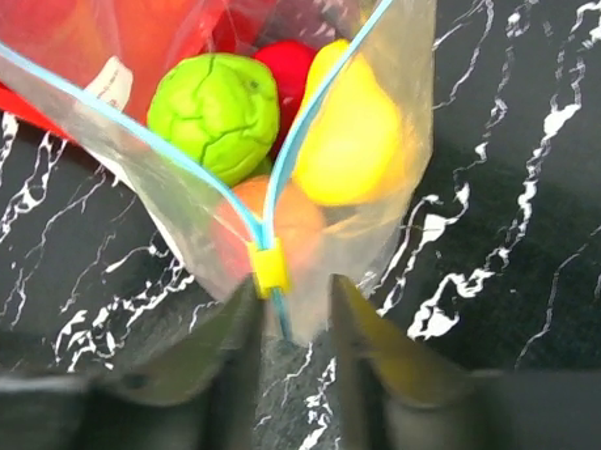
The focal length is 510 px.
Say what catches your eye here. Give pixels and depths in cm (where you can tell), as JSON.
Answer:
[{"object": "red apple", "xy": [287, 67]}, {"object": "peach", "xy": [287, 223]}, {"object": "yellow pear", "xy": [352, 136]}, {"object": "small yellow slider", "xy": [267, 270], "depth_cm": 13.2}]

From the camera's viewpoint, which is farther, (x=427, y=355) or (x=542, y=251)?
(x=542, y=251)

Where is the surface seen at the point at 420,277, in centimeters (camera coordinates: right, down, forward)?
(7.6, 3.4, 32.6)

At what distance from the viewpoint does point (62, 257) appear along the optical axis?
0.39 m

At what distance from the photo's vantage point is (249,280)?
13.8 cm

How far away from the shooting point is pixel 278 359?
0.33 meters

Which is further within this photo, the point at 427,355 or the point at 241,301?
the point at 241,301

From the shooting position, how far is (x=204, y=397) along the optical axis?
0.07m

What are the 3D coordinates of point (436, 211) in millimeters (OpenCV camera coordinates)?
(89, -9, 335)

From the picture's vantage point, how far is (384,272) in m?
0.33

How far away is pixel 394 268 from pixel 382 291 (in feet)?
0.05

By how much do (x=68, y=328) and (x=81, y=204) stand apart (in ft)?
0.31

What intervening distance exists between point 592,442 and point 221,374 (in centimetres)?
5.9

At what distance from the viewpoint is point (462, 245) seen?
0.33 meters

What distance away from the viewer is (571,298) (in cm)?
30.2

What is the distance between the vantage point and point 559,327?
29.9 centimetres

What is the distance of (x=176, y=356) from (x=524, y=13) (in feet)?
1.22

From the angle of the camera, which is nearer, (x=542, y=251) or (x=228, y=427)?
(x=228, y=427)
